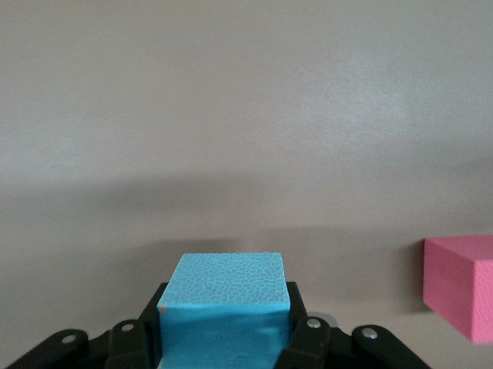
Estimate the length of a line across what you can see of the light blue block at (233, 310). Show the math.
Real size ≈ 5.4 cm
Edges: (159, 310), (289, 310)
Size in pixels = 289 - 159 = 130 px
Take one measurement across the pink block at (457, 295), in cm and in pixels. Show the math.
Real size ≈ 7.2 cm
Edges: (457, 237), (457, 329)
Size in pixels = 329 - 237 = 92 px
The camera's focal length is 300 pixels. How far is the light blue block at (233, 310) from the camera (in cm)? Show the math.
Depth = focal length · real size / size in pixels = 300 · 5.4 / 130 = 12.5 cm
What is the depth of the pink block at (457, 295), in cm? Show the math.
Depth = focal length · real size / size in pixels = 300 · 7.2 / 92 = 23.5 cm
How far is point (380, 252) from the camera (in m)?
0.257
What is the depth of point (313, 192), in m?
0.253
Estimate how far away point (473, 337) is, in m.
0.203
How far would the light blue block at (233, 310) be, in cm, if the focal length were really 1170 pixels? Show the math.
Depth = focal length · real size / size in pixels = 1170 · 5.4 / 130 = 48.6 cm
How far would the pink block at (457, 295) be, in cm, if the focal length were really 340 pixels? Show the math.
Depth = focal length · real size / size in pixels = 340 · 7.2 / 92 = 26.6 cm
